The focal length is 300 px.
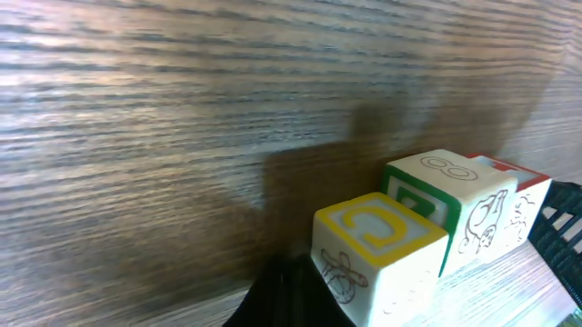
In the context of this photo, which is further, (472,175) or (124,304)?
(472,175)

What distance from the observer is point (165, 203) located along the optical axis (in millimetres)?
71

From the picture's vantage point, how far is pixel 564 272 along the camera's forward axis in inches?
4.75

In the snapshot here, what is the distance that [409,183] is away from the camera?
10.0 cm

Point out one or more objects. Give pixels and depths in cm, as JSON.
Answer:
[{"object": "yellow-faced cube", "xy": [377, 245], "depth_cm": 8.2}, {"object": "green-faced cube", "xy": [445, 204], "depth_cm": 9.0}, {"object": "red-topped cube", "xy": [519, 202], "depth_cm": 11.1}]

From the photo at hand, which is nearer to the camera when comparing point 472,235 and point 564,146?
point 472,235

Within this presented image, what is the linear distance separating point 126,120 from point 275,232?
53 millimetres

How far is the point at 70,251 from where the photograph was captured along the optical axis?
64mm

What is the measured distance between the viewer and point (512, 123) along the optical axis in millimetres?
144

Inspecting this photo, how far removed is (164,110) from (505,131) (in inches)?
6.07

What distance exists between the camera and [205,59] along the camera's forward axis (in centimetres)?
6.4

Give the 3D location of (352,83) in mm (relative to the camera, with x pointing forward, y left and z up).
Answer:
(86, -17, 24)

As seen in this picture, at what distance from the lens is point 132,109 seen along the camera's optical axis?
60 mm

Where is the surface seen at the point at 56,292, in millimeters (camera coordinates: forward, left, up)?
(66, 53, -29)

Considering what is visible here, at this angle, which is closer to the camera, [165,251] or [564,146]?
[165,251]

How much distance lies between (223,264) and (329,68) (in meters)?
0.064

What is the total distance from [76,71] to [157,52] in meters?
0.015

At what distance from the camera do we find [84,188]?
0.061 meters
